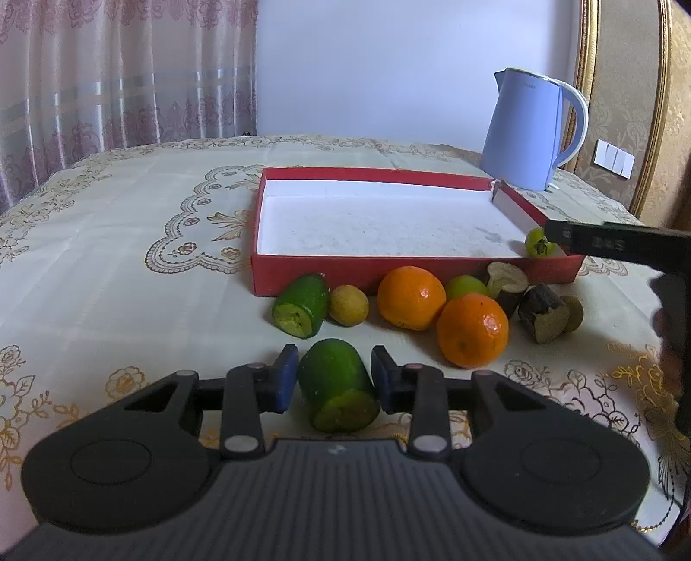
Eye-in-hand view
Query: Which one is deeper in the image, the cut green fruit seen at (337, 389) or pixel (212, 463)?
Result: the cut green fruit seen at (337, 389)
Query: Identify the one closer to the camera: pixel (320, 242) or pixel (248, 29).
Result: pixel (320, 242)
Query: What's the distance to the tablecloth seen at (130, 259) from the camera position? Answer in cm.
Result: 24.5 centimetres
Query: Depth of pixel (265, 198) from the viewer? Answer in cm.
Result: 34.8 centimetres
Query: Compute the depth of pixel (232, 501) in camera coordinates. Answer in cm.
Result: 4.3 centimetres
